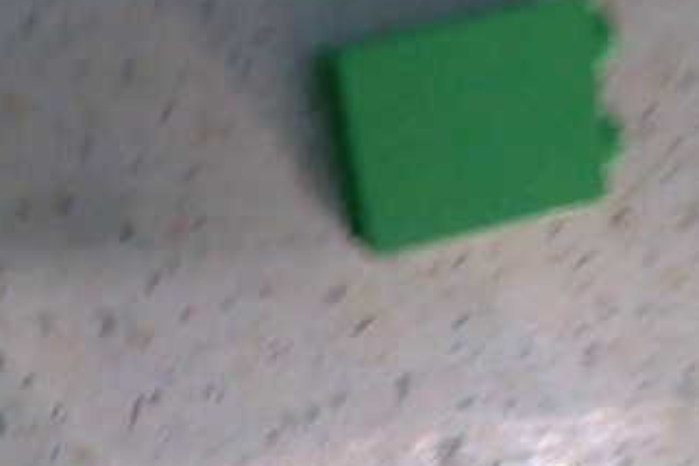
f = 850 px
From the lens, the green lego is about 0.124 m away.
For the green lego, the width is 0.038 m.
